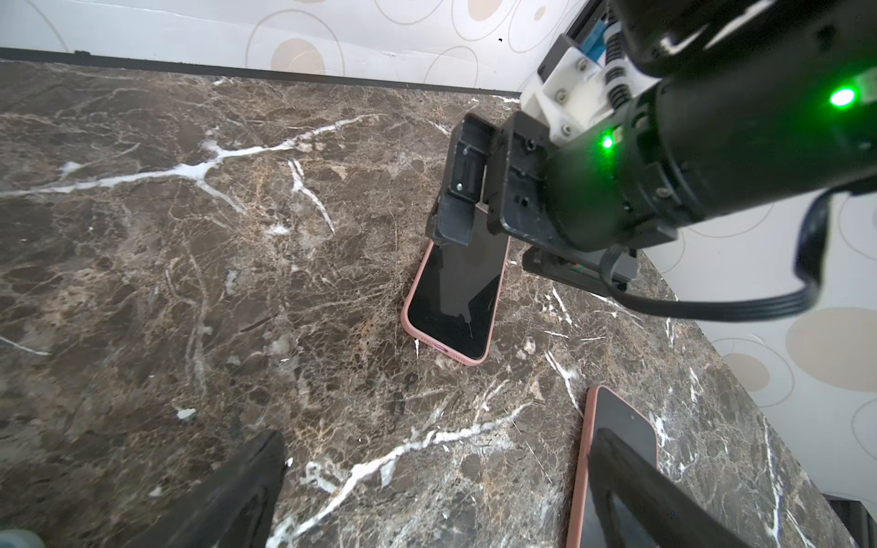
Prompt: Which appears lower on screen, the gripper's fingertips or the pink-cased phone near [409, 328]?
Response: the gripper's fingertips

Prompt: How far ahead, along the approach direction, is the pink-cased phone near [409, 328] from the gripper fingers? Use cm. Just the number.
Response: 12.3

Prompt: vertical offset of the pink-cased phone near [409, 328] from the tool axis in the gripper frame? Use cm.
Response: down by 4.6

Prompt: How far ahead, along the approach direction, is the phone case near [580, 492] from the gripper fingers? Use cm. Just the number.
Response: 7.1

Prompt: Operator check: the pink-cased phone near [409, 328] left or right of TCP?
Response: left

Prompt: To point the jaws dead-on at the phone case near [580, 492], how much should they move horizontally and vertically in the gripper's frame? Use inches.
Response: right by 4.3, down by 5.8

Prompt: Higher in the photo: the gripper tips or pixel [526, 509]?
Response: the gripper tips

